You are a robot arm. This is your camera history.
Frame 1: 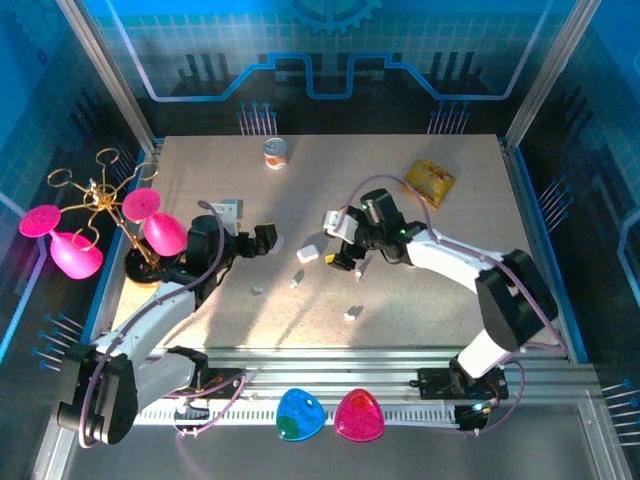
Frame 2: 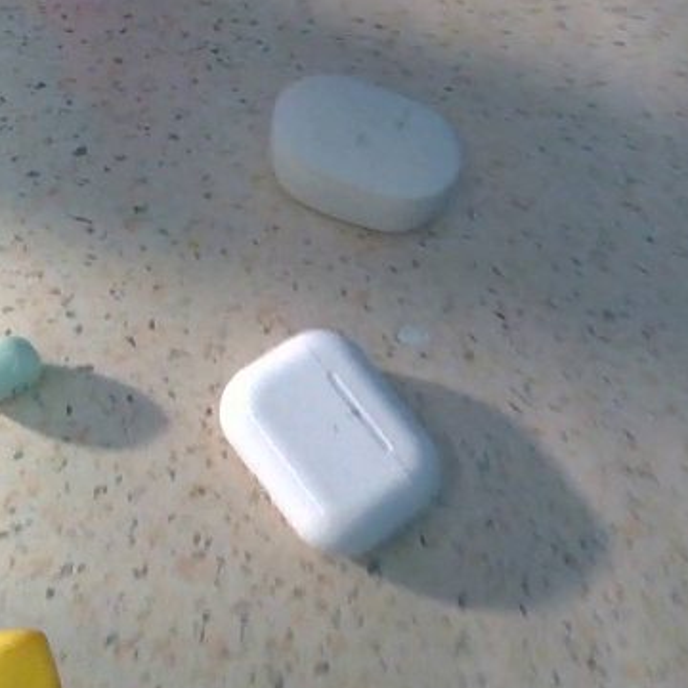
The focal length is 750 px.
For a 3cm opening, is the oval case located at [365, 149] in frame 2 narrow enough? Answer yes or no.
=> no
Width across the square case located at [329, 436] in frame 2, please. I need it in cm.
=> 5.9
